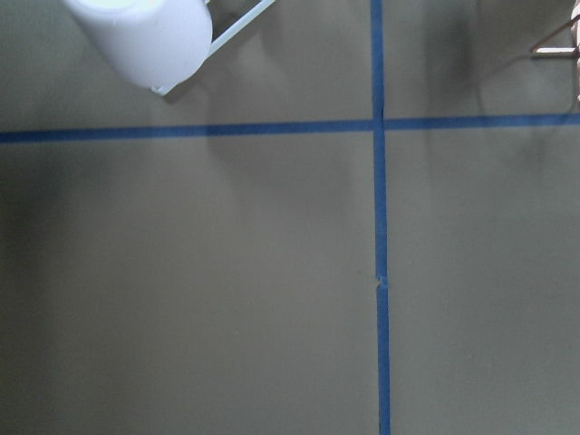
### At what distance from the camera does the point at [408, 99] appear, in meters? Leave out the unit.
0.356

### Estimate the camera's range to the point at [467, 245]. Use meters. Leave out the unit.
0.362

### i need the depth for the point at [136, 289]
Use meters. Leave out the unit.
0.369

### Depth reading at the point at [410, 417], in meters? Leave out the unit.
0.371

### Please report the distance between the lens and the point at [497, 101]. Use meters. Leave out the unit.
0.355

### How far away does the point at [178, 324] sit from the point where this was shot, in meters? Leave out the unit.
0.370

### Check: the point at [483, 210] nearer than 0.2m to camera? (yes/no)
no

